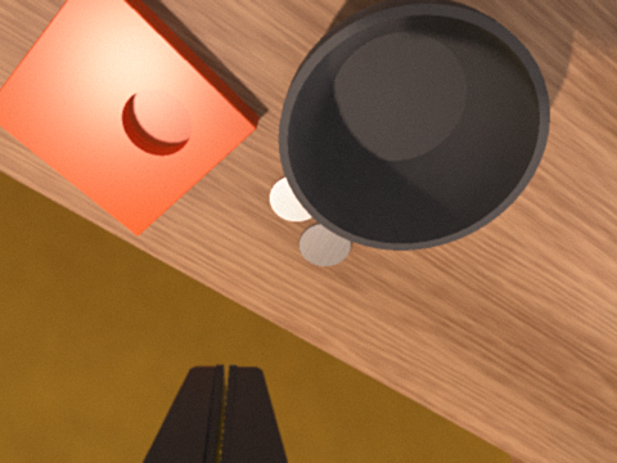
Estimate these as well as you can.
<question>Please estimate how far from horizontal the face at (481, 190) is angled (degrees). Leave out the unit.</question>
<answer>81</answer>
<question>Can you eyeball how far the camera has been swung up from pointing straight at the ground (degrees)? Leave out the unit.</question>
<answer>33</answer>
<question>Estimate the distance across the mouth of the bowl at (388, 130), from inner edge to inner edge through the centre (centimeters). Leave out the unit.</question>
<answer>8.2</answer>
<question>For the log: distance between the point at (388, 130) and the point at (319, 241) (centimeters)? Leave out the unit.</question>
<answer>6.2</answer>
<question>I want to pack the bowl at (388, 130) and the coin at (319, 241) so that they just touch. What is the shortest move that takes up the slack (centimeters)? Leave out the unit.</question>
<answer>2.8</answer>
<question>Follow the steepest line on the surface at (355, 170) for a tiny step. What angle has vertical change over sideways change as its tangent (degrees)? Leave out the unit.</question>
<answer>52</answer>
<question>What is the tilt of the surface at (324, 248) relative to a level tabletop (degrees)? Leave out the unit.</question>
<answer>0</answer>
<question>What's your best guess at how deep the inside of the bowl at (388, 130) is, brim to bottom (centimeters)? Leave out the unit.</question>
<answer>4.0</answer>
